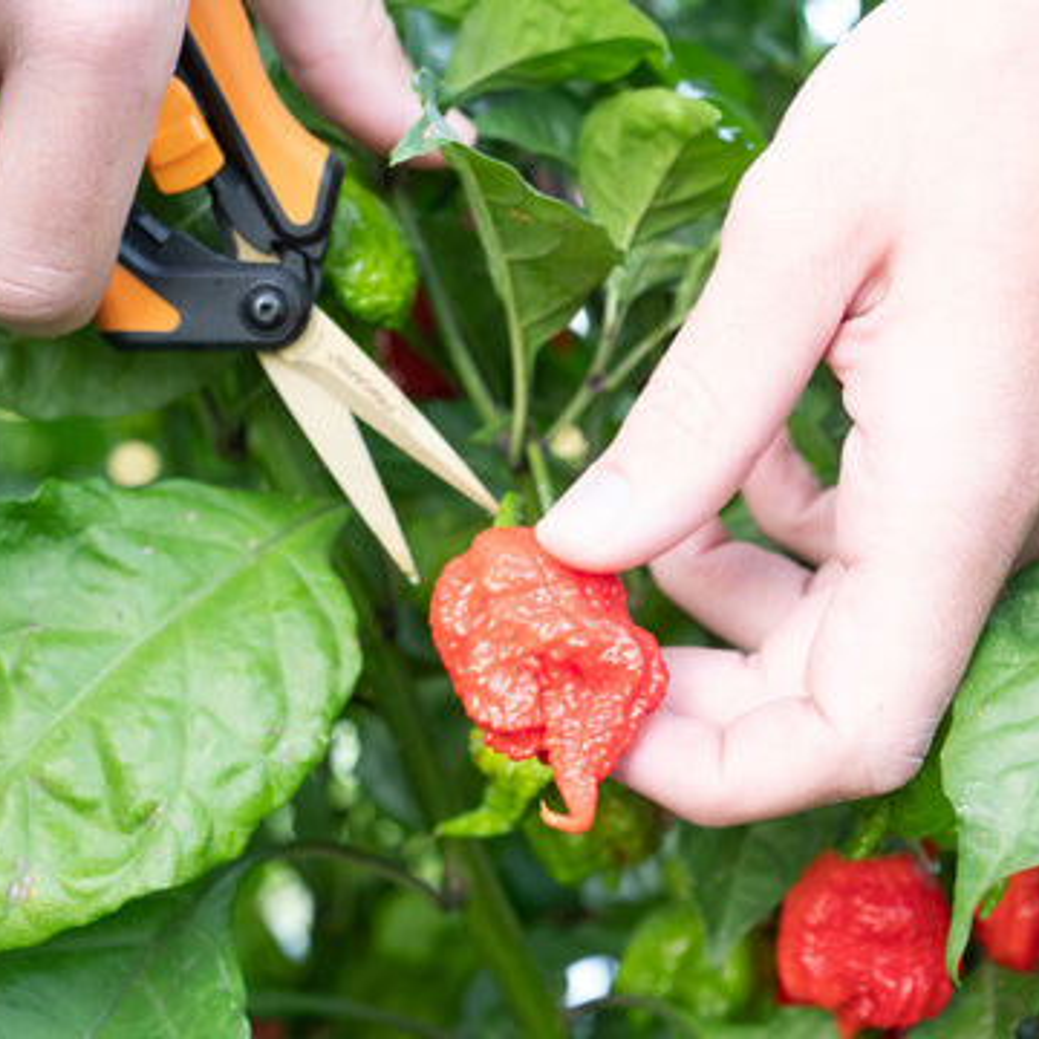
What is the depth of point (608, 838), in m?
0.324
